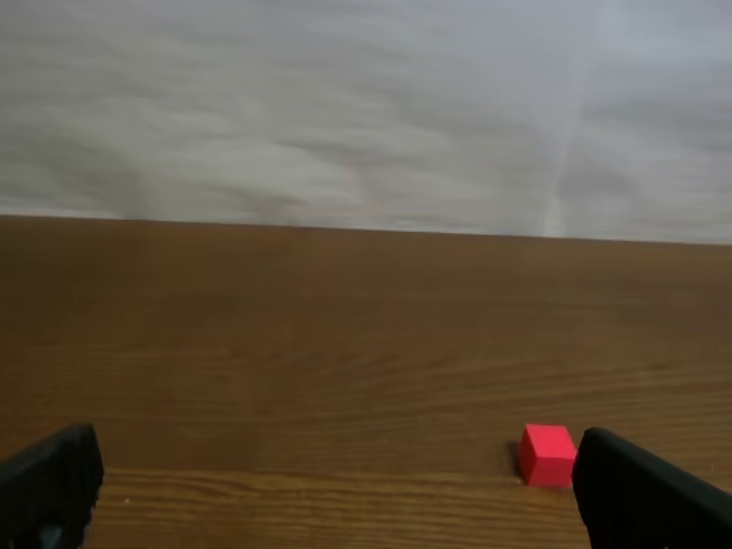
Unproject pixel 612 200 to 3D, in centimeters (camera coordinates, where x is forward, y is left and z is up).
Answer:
(65.0, -31.3, 9.4)

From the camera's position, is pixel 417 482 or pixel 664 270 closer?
pixel 417 482

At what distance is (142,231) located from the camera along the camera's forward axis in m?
0.59

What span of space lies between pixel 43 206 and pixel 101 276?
208mm

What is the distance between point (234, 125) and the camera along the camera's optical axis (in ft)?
1.89

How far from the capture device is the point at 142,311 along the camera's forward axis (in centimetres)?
44.3

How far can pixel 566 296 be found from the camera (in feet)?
1.74

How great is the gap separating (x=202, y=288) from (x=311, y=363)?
15.9cm

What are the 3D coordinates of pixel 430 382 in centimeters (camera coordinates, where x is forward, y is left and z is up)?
(39.3, -5.0, -8.5)

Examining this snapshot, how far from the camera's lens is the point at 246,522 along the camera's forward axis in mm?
274

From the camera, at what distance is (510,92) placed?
579 millimetres

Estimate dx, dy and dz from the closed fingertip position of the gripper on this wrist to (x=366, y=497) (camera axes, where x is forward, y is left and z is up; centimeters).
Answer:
(20.0, -0.7, -9.8)

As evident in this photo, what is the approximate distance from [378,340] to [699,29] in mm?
491

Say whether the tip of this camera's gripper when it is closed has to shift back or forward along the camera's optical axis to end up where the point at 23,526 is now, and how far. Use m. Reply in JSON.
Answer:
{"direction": "back", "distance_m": 0.021}

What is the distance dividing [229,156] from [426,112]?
0.24 metres

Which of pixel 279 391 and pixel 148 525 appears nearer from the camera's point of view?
pixel 148 525

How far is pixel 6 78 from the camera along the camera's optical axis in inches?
21.01

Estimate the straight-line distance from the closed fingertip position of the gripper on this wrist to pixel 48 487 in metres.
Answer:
0.05

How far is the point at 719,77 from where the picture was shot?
1.908 feet

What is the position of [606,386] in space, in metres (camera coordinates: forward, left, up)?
(0.407, -0.192, -0.090)

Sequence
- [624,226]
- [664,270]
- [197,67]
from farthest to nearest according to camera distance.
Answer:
[624,226]
[664,270]
[197,67]

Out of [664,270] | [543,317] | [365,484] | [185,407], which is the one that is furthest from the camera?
[664,270]

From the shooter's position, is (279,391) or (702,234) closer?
(279,391)

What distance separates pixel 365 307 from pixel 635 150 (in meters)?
0.40

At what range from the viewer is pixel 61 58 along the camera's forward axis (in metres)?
0.53

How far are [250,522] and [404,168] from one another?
1.479ft

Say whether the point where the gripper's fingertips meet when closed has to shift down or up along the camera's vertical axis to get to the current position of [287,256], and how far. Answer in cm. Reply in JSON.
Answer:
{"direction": "up", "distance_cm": 5.6}
